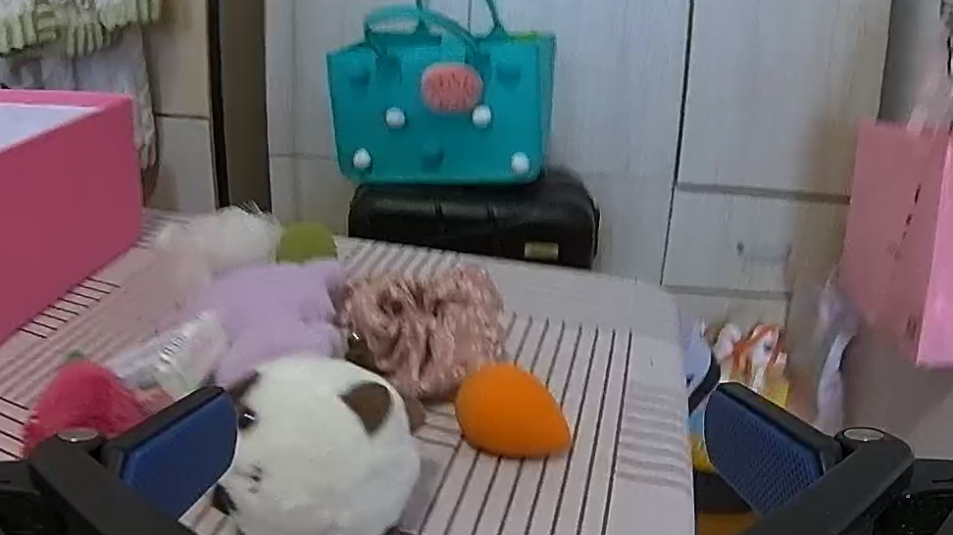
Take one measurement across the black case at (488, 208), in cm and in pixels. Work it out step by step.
Actual span ≈ 34.7 cm
Endpoints: (355, 190), (598, 223)
Span in the image = sqrt((598 - 355)^2 + (223 - 190)^2) = 245 px
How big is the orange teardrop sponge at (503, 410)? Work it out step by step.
Actual span ≈ 4.6 cm
Endpoints: (455, 410), (560, 410)
Span in the image = 560 - 455 = 105 px
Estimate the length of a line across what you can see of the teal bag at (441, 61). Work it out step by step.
Actual span ≈ 31.5 cm
Endpoints: (326, 59), (553, 64)
Span in the image = sqrt((553 - 326)^2 + (64 - 59)^2) = 227 px
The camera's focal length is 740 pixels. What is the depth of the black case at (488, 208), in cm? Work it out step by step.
Distance = focal length * actual span / span in the image = 740 * 34.7 / 245 = 104.8 cm
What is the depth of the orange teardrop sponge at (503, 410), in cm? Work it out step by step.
Distance = focal length * actual span / span in the image = 740 * 4.6 / 105 = 32.4 cm
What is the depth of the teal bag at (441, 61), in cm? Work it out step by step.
Distance = focal length * actual span / span in the image = 740 * 31.5 / 227 = 102.7 cm
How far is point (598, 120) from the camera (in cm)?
116.0
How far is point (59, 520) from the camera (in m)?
0.08
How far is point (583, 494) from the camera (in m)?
0.29
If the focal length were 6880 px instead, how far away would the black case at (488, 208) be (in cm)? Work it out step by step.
Distance = focal length * actual span / span in the image = 6880 * 34.7 / 245 = 974.4 cm
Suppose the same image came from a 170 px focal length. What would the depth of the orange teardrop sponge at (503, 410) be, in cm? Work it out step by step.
Distance = focal length * actual span / span in the image = 170 * 4.6 / 105 = 7.4 cm
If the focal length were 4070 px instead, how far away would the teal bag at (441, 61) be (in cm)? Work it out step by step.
Distance = focal length * actual span / span in the image = 4070 * 31.5 / 227 = 564.8 cm
